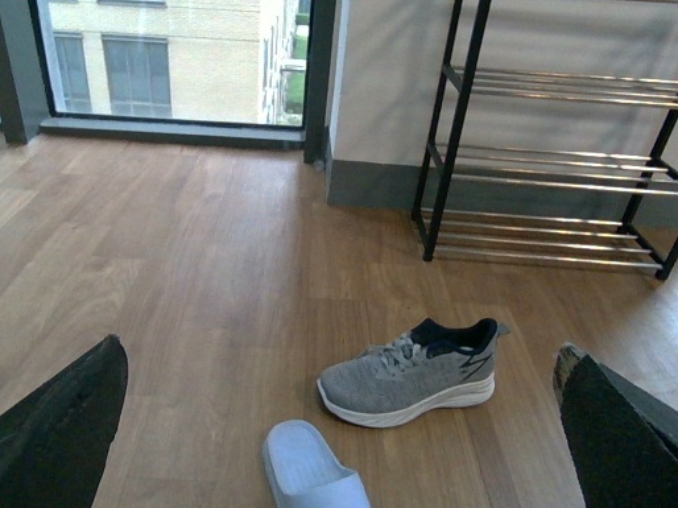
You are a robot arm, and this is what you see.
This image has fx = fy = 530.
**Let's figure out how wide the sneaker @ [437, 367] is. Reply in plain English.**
About 10.3 cm, judging by the image.

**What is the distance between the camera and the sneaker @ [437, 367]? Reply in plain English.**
It's about 67.7 cm away.

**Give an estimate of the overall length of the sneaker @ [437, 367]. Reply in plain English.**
I'd guess 23.3 cm.

